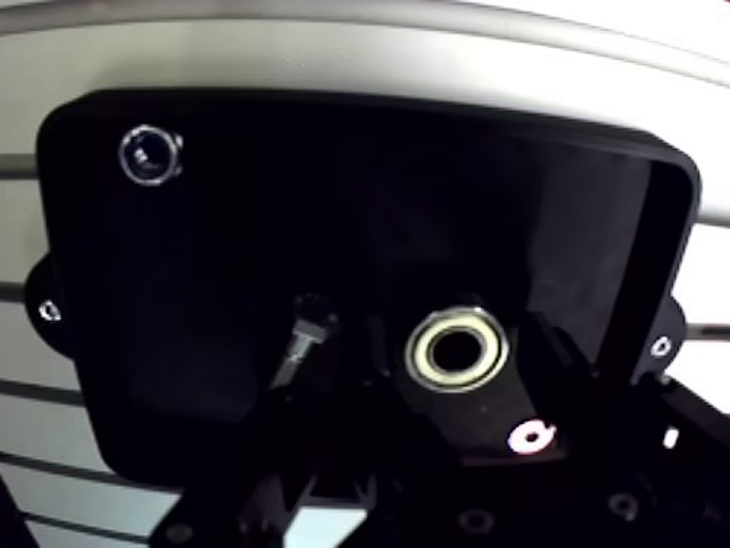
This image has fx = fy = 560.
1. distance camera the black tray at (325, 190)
6.2 inches.
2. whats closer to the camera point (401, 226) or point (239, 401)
Point (401, 226).
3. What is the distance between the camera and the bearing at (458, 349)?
7.1 inches.
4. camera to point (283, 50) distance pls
5.8 inches.
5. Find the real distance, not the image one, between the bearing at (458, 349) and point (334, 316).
1.7 inches.
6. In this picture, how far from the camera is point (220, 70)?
5.9 inches.
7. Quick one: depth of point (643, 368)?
7.3 inches.
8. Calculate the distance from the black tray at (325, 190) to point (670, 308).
5.1 inches.
